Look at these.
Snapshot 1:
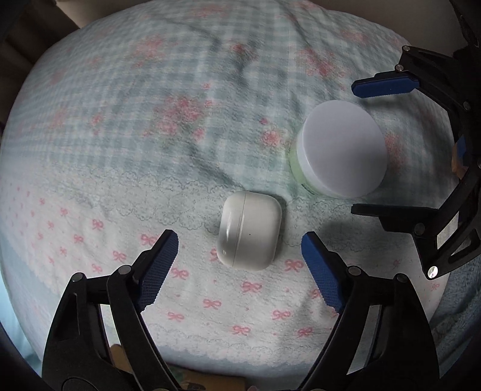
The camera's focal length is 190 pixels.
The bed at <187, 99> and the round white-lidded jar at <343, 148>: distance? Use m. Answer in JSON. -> {"estimate_m": 0.131}
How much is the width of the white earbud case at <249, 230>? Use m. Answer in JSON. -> {"estimate_m": 0.044}
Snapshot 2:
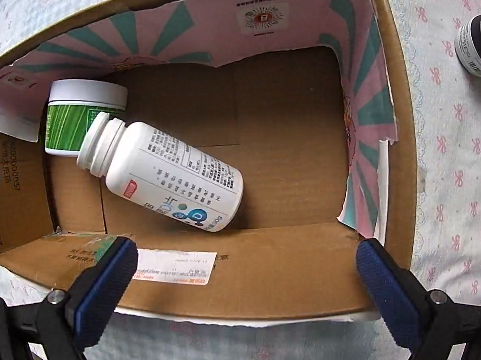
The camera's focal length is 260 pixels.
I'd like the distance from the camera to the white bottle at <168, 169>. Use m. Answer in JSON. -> {"estimate_m": 0.153}
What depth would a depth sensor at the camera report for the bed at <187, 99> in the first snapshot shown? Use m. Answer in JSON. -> {"estimate_m": 0.147}
